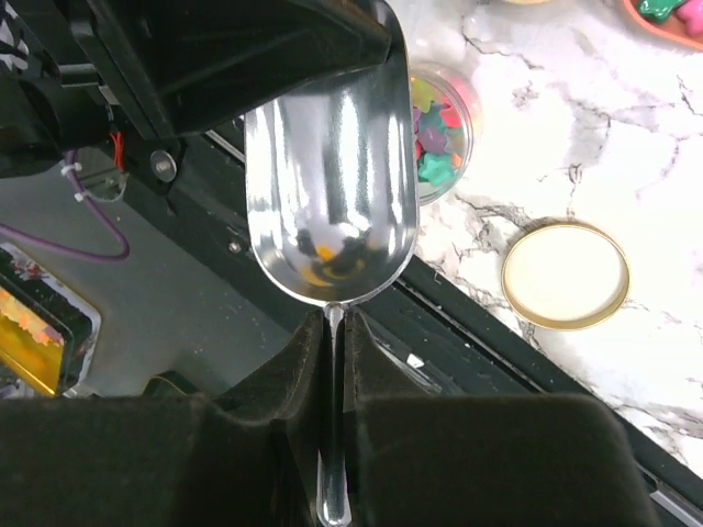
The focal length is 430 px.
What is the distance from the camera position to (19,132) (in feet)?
1.02

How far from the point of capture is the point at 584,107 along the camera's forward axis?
267 millimetres

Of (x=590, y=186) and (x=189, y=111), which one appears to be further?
(x=590, y=186)

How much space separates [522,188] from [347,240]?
0.20 m

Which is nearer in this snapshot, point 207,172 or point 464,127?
point 464,127

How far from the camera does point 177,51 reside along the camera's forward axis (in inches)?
4.68

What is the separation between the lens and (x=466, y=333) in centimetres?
37.5

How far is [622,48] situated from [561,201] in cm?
9.6

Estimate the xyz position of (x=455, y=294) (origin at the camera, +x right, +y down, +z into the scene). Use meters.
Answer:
(0.085, 0.024, 0.362)

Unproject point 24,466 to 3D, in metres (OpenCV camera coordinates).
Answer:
(-0.024, 0.014, 0.031)

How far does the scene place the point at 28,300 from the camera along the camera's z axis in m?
0.53

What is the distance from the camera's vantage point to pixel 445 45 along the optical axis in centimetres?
28.1

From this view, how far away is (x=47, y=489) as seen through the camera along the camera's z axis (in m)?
0.03

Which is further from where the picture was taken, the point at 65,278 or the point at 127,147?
the point at 65,278

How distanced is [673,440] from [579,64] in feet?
0.99

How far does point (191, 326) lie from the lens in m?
0.51

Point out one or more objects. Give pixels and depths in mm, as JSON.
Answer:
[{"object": "metal scoop", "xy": [330, 187], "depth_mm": 147}]

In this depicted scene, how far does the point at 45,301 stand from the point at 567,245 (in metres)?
0.59
